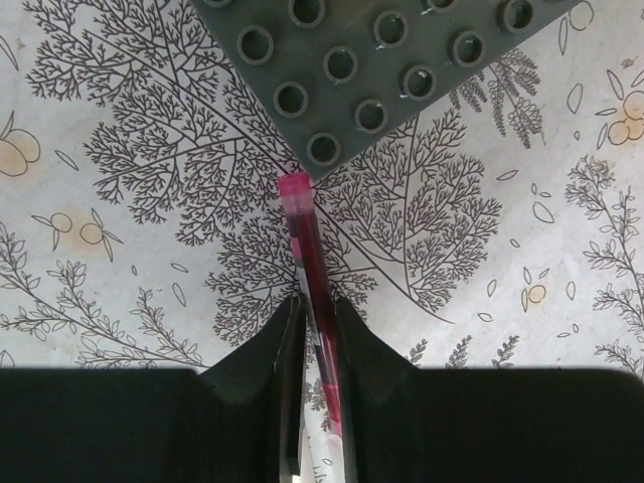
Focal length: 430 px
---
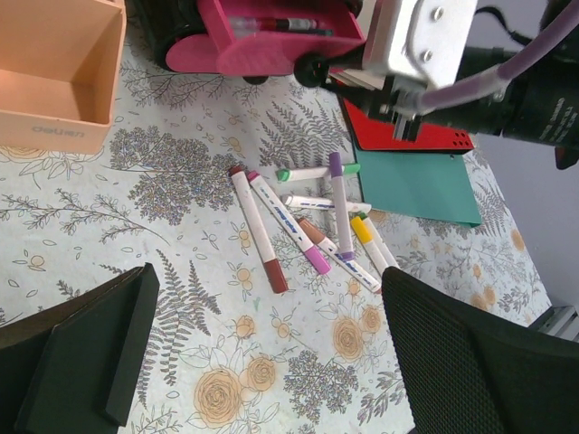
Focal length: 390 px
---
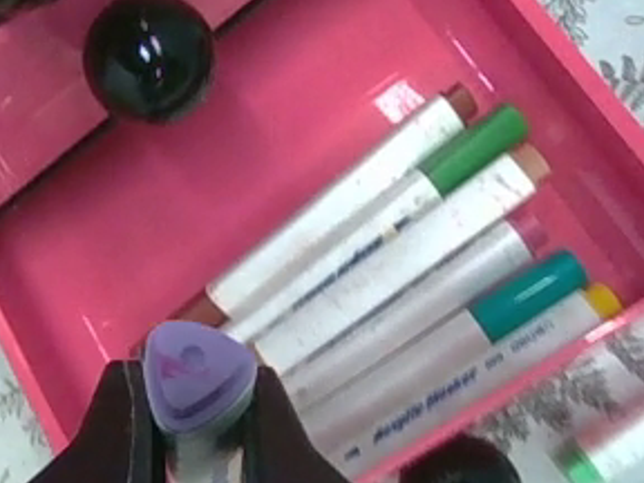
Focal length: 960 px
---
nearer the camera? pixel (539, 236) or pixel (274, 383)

pixel (274, 383)

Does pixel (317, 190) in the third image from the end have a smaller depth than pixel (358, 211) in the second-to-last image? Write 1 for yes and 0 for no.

1

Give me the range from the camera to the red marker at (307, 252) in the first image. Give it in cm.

13.5 cm

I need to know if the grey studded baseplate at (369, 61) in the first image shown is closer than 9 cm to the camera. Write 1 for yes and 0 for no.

0

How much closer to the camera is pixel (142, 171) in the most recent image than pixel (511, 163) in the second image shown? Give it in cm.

46.8 cm

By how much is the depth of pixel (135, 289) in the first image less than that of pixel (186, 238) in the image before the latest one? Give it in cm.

17.3 cm

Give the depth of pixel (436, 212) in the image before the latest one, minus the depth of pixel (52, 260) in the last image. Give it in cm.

24.9 cm

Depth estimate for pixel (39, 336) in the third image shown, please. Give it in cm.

28.1 cm

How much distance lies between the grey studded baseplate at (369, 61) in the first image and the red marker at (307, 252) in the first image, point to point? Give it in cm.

5.9 cm

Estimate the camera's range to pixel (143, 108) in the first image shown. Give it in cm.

12.4 cm

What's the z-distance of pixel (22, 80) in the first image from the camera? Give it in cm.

11.8 cm

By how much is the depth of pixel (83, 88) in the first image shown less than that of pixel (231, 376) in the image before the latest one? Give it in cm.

17.7 cm

